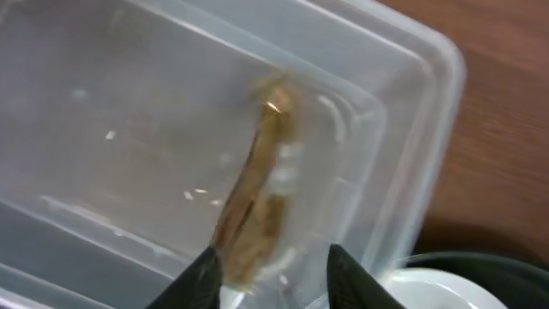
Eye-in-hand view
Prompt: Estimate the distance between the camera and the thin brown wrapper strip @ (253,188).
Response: 23.1 cm.

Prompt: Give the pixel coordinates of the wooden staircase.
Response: Can't see any wooden staircase.

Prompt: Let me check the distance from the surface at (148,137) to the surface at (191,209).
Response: 6.5 cm.

